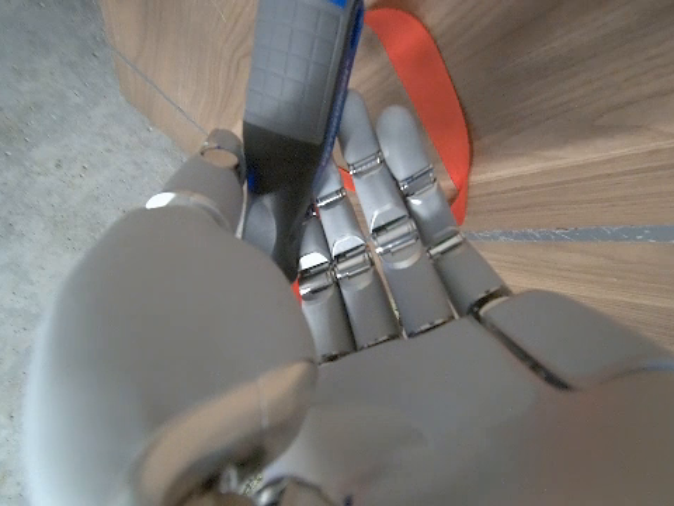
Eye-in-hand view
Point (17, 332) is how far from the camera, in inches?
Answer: approx. 25.3 in
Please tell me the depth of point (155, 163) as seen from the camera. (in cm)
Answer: approx. 75.0 cm
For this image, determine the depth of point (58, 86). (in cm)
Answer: approx. 66.2 cm
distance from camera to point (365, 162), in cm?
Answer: approx. 12.1 cm
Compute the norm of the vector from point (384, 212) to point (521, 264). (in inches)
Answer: approx. 12.1 in
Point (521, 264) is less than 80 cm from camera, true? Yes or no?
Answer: yes
